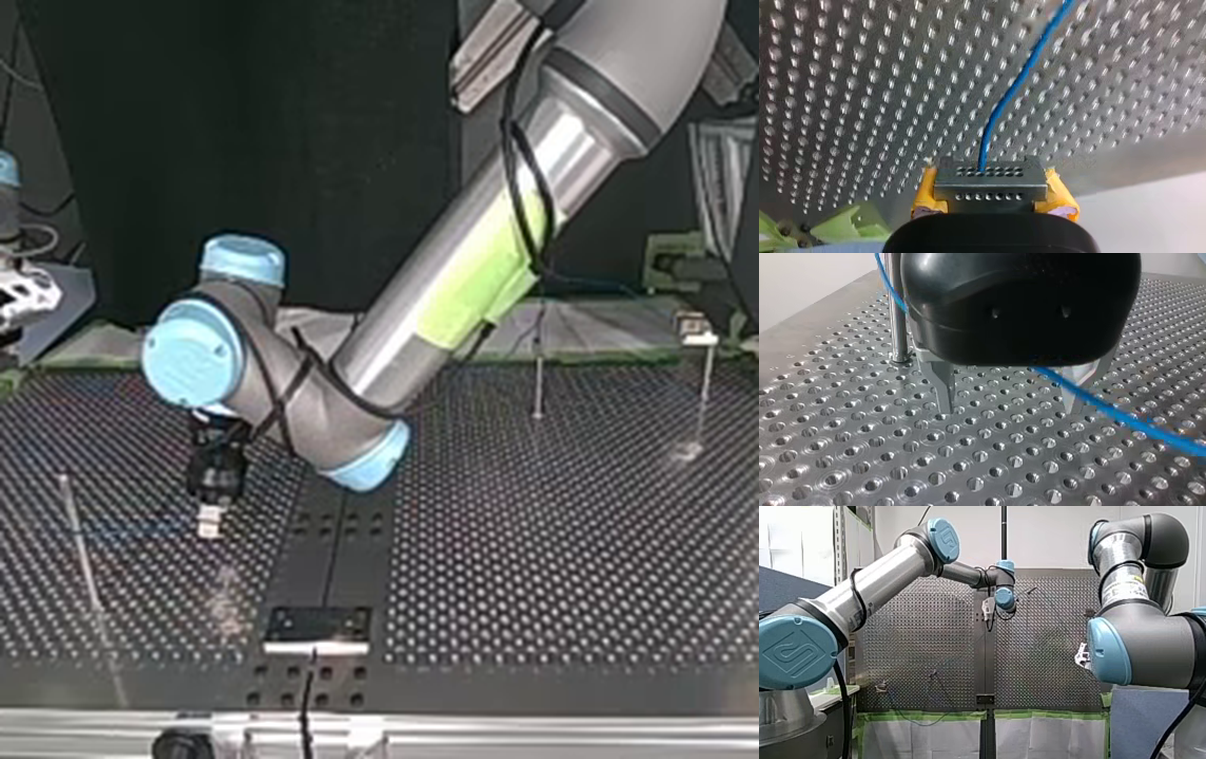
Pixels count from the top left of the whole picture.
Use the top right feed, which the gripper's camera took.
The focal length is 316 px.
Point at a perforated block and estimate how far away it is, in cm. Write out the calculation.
Pixel: (991, 178)
Opposite edges: (934, 188), (1044, 183)
Apparent size = sqrt((1044 - 934)^2 + (188 - 183)^2) = 110 px
Physical size: about 4.0 cm
Depth = focal length * physical size / apparent size = 316 * 4.0 / 110 = 11.5 cm
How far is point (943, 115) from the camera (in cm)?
27.2
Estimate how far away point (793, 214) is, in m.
0.370
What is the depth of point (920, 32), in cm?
22.5
